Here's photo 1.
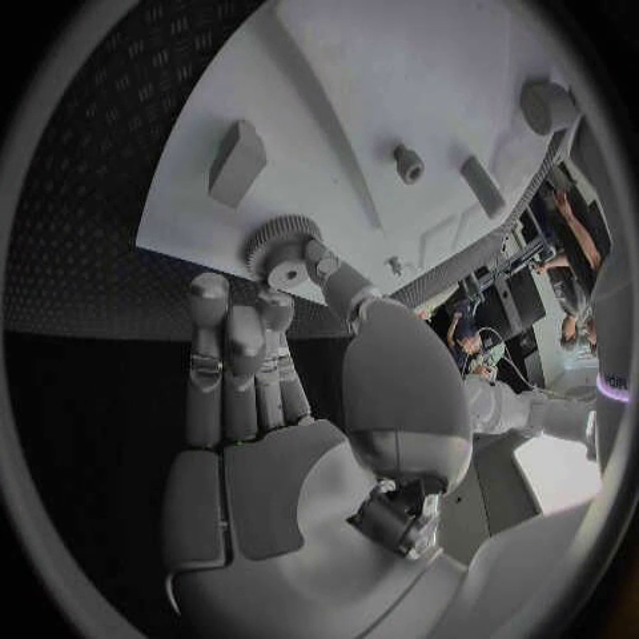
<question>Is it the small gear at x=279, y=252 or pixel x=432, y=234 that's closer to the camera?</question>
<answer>small gear at x=279, y=252</answer>
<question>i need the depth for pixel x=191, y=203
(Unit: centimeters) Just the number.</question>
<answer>7.1</answer>
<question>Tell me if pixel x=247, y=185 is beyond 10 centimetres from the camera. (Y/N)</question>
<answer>N</answer>
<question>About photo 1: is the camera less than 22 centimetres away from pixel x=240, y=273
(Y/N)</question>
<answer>Y</answer>
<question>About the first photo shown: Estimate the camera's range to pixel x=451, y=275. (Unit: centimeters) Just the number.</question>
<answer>43.8</answer>
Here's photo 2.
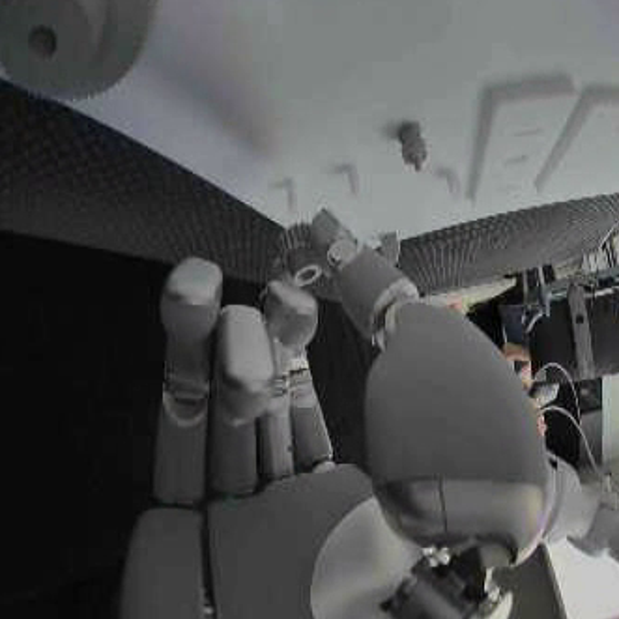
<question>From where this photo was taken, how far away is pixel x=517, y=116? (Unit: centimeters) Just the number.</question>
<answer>9.0</answer>
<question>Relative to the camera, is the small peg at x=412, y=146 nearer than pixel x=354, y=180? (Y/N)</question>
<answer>Y</answer>
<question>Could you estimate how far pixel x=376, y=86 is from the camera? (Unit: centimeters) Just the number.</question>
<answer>9.3</answer>
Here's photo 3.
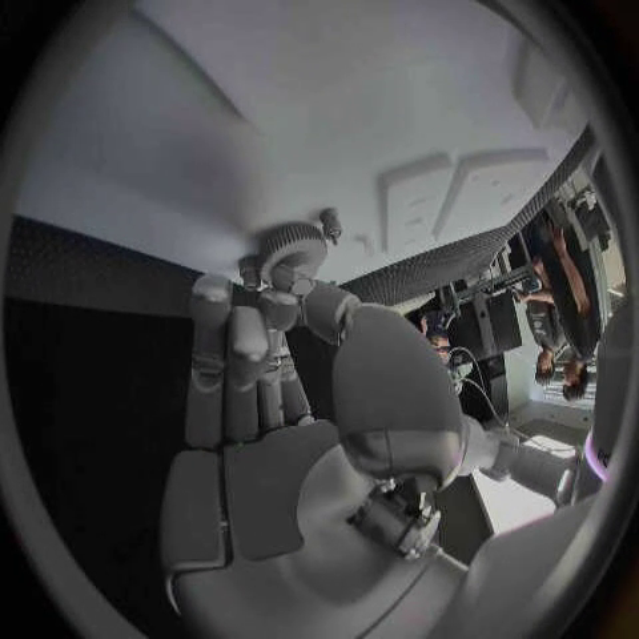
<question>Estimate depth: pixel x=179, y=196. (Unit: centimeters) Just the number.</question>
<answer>7.0</answer>
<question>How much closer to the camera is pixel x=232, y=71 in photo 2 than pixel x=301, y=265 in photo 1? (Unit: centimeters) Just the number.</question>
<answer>4.0</answer>
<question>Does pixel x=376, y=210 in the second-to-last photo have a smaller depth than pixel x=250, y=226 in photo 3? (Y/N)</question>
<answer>N</answer>
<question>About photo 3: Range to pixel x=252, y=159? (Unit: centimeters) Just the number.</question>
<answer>7.0</answer>
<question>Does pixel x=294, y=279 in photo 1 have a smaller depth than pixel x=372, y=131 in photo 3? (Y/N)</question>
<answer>N</answer>
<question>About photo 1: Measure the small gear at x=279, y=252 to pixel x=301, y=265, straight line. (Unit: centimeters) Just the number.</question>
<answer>1.7</answer>
